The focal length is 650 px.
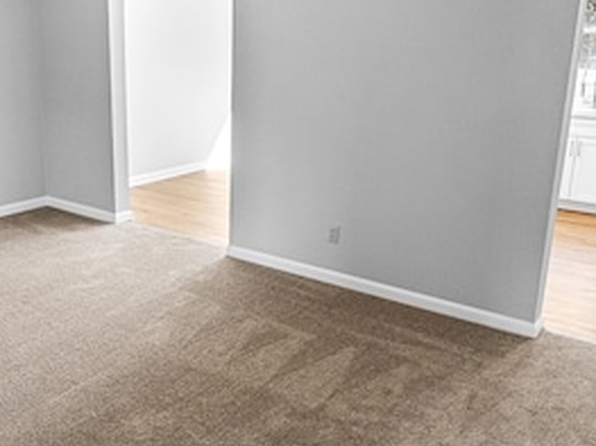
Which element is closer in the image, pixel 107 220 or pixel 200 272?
pixel 200 272

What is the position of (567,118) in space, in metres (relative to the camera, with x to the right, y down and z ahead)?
(1.38, -0.54, 3.60)

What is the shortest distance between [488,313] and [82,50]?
12.5 ft

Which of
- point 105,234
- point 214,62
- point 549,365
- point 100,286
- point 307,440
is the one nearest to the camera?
point 307,440

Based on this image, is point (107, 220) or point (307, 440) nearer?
point (307, 440)

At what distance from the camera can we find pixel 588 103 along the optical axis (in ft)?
22.5

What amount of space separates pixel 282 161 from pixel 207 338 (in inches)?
58.1

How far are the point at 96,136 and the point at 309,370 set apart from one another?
3.17 metres

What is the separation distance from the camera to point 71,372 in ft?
10.4

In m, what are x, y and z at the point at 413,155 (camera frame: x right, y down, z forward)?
(0.68, -0.41, 4.07)

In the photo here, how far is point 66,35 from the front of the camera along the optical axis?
5438 millimetres

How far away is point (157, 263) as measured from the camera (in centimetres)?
472

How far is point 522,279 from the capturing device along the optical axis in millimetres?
3883

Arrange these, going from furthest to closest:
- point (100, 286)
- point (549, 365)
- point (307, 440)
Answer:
point (100, 286) > point (549, 365) > point (307, 440)

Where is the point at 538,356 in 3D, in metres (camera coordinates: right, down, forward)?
(1.26, 0.72, 3.67)

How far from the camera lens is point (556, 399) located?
10.7 ft

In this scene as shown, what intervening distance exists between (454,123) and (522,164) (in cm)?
44

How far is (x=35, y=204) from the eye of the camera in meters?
5.94

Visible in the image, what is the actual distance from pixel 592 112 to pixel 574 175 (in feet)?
2.03

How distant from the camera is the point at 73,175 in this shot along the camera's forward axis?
5780mm

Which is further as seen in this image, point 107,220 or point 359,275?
point 107,220

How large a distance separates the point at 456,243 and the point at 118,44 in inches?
125

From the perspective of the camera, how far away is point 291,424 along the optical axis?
289 centimetres
